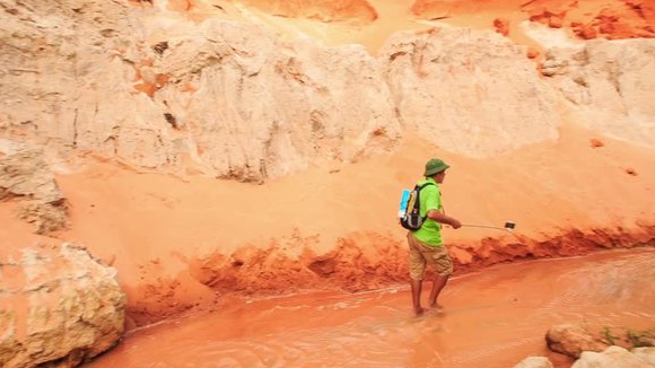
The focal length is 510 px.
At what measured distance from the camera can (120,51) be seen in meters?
7.02

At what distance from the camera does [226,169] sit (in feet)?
21.1

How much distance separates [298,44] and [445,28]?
279cm

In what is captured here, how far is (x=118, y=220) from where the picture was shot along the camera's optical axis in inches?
210

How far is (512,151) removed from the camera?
7822mm

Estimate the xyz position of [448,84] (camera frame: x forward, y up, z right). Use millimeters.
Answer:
(8583, 1698, 2061)

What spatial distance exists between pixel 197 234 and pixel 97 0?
4.10 meters

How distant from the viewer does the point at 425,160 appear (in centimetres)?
743

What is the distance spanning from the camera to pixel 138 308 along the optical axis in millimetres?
4776

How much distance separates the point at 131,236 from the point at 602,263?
210 inches

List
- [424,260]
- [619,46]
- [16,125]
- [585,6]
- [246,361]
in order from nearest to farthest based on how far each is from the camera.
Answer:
[246,361] < [424,260] < [16,125] < [619,46] < [585,6]

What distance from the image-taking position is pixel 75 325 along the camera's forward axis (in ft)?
12.9

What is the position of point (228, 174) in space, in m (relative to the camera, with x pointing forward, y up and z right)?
(6.41, 0.12, -1.24)

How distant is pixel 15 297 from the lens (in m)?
3.76

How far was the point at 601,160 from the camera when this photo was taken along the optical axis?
25.2ft

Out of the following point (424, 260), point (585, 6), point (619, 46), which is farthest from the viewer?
point (585, 6)

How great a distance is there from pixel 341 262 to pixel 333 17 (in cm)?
714

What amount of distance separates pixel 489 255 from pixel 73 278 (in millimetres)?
4520

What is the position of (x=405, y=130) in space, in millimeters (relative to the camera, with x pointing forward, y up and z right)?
(7969, 844, 1234)

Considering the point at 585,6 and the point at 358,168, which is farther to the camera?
the point at 585,6

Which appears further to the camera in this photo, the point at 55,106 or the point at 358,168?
the point at 358,168

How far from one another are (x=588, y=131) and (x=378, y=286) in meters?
5.06
